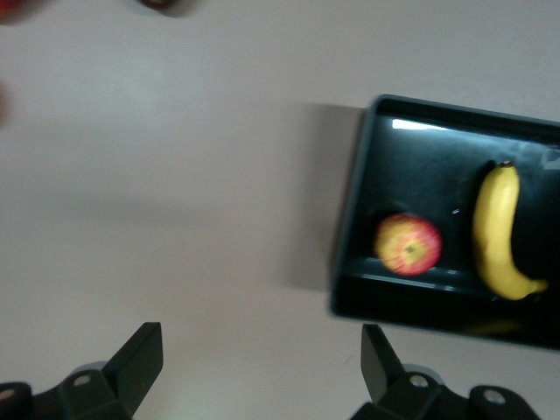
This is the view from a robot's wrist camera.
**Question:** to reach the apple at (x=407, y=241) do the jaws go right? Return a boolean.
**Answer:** true

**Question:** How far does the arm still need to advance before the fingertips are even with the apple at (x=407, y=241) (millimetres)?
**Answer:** Approx. 226 mm.

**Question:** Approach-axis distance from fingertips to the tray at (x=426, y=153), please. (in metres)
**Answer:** 0.274 m from the fingertips.

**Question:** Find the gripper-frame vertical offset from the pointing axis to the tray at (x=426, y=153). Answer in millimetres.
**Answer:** Go 115 mm up.

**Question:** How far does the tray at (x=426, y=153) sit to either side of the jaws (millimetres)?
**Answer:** 192 mm to the right, roughly.

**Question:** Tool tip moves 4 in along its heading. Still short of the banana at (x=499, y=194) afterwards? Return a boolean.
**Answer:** true

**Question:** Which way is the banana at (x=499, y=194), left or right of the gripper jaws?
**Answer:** Right, I think.

